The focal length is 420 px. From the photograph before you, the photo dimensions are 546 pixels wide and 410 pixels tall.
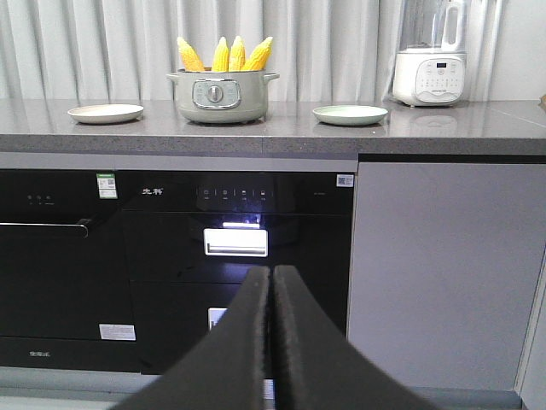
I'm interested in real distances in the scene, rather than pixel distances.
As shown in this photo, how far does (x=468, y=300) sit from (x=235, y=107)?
0.770m

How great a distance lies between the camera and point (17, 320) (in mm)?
1201

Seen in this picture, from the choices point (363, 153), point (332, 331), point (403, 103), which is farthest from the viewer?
point (403, 103)

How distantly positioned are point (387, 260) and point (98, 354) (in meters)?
0.866

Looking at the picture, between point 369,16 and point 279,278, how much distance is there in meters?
1.502

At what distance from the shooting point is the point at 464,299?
3.586 feet

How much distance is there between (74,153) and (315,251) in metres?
0.639

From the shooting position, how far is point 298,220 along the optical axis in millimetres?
1052

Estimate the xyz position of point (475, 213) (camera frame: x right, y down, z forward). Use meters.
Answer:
(0.471, 0.049, 1.009)

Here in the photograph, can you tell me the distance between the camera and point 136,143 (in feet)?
3.268

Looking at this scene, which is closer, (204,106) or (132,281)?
(204,106)

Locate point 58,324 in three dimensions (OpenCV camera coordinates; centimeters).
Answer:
(-61.7, 37.2, 119.9)

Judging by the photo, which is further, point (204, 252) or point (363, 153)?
point (204, 252)

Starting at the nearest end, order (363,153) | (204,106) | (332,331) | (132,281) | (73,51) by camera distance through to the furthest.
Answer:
(332,331) → (363,153) → (204,106) → (132,281) → (73,51)

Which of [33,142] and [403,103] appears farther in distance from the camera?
[403,103]

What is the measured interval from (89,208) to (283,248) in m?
0.504

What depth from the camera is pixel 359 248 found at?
1062 mm

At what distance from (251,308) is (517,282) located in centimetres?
116.5

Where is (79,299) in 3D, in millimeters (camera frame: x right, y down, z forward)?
(-542, 294, 1167)

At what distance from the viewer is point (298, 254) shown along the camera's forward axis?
3.556ft

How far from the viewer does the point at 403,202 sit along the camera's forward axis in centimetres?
101.1

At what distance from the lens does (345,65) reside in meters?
1.527

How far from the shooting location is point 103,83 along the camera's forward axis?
1.598 m
